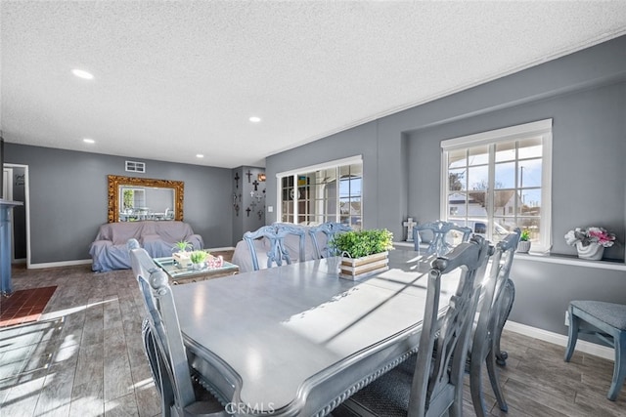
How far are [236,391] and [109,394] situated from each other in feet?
5.97

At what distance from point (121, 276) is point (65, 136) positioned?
2.66m

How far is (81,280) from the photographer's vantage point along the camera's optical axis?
4457mm

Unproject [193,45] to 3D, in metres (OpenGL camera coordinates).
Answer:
(-0.95, 1.30, -2.09)

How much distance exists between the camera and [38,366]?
202 cm

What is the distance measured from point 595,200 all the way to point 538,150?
653mm

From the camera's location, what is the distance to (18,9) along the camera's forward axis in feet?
5.55

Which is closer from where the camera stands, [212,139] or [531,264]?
[531,264]

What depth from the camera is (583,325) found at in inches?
79.7

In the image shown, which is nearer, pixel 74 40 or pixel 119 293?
pixel 74 40

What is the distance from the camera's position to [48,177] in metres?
5.50

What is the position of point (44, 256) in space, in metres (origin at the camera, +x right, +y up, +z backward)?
(-5.59, -1.00, -5.46)

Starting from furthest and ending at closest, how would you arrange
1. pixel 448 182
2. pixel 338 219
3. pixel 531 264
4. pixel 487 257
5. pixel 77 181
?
pixel 77 181 > pixel 338 219 > pixel 448 182 > pixel 531 264 > pixel 487 257

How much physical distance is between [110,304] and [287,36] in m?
3.76

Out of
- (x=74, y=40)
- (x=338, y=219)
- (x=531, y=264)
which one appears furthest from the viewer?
(x=338, y=219)

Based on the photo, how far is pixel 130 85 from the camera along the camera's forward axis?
2.72 meters

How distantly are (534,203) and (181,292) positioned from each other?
3235 millimetres

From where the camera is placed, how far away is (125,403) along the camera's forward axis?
1.66m

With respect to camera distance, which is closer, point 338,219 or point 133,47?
point 133,47

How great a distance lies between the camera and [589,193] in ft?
7.49

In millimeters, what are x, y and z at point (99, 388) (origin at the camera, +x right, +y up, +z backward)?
(-1463, -1232, -1795)

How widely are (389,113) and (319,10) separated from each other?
6.96ft

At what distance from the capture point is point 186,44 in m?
2.07
